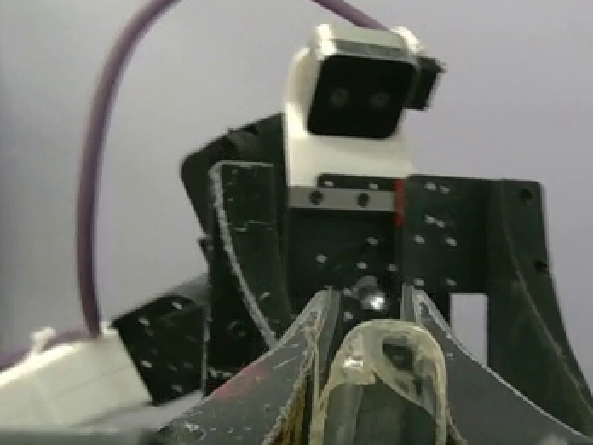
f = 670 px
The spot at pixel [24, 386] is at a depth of 437 millimetres.
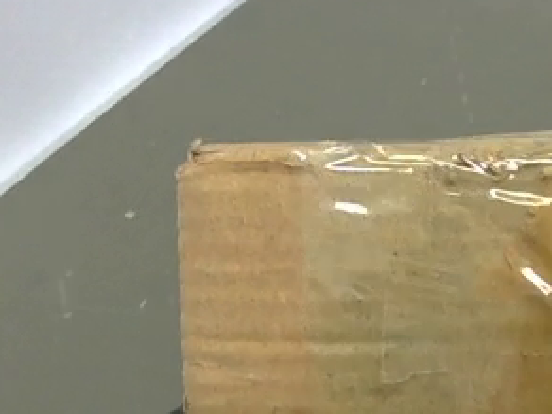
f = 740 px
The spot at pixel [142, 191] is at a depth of 586 millimetres.
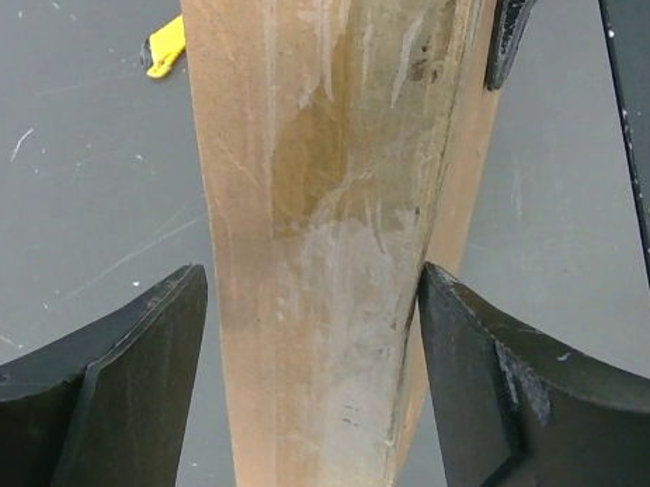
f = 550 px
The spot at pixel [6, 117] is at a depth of 513 millimetres.
